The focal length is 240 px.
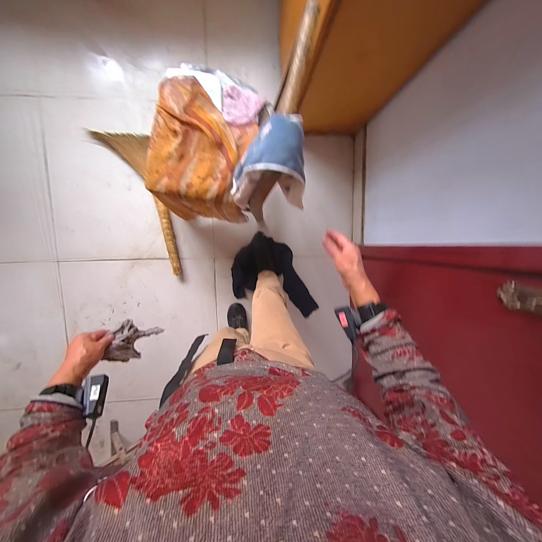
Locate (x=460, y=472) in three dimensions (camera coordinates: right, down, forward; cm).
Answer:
(17.2, 18.2, 21.4)

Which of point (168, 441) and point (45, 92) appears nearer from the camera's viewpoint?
point (168, 441)

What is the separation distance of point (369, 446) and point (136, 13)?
185.1cm

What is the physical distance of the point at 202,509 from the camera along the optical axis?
17.0 cm

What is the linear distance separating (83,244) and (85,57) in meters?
0.887

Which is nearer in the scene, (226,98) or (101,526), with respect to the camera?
(101,526)

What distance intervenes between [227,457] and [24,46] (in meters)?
1.856

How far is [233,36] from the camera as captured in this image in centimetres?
120.1

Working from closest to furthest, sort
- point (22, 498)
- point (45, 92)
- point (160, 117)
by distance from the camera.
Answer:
1. point (22, 498)
2. point (160, 117)
3. point (45, 92)

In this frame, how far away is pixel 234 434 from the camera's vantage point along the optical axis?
0.226 meters

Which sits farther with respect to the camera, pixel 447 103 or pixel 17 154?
pixel 17 154

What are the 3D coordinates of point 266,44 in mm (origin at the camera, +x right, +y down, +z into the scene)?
(-25, -1170, 1217)

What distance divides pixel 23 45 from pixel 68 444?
1716 mm

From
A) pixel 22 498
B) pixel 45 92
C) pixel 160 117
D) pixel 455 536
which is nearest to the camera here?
pixel 455 536

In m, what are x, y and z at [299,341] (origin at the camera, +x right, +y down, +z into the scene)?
(0.079, 0.194, 0.649)

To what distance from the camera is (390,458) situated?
8.54 inches

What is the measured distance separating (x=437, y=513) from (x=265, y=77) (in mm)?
1559

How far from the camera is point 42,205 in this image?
1.174 meters

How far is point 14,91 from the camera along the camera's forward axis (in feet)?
3.629

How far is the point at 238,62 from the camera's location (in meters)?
1.215

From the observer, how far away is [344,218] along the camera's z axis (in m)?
1.361

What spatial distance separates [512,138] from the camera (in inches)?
25.84

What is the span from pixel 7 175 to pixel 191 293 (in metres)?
1.047
